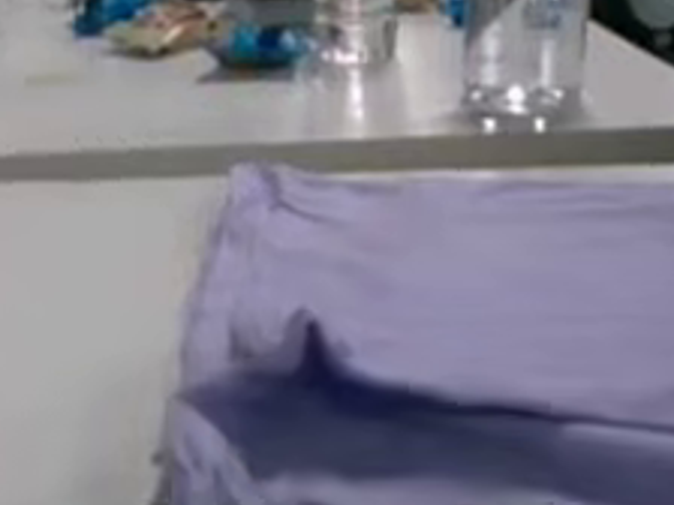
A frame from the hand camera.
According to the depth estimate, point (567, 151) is 0.539 metres from the camera.
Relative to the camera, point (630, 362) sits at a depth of 0.308 metres.
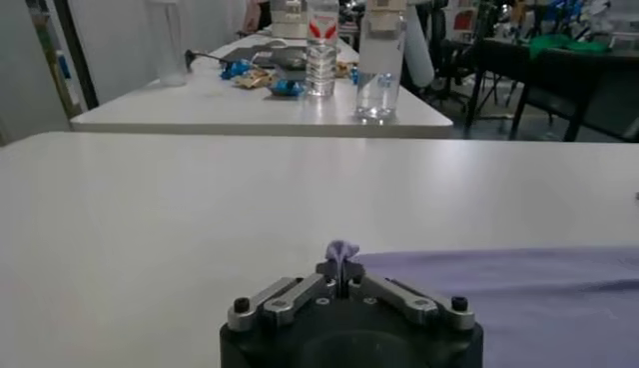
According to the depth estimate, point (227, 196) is 0.309 metres from the camera.
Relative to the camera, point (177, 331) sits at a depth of 0.182 metres.
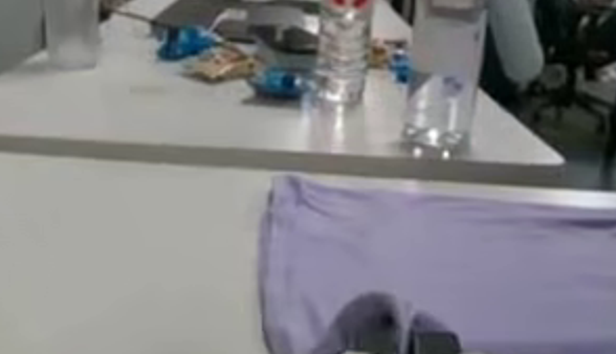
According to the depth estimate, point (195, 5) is 1.347 metres from the camera.
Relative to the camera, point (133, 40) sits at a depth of 1.038 metres.
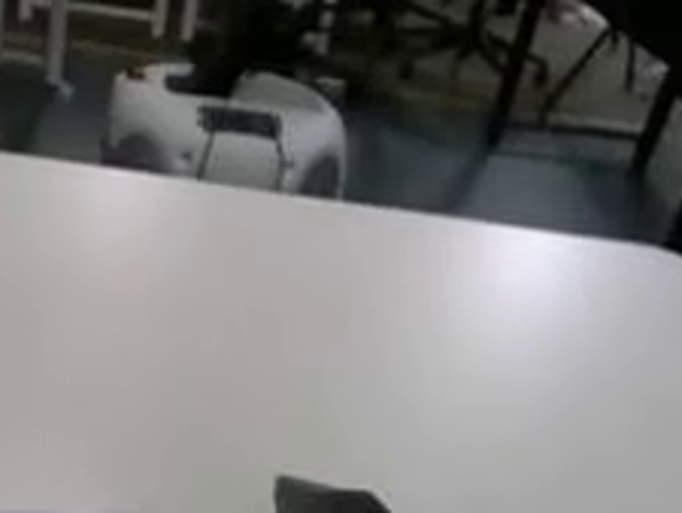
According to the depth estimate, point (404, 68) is 3.777 metres from the camera.
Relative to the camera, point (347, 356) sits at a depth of 0.461 metres.
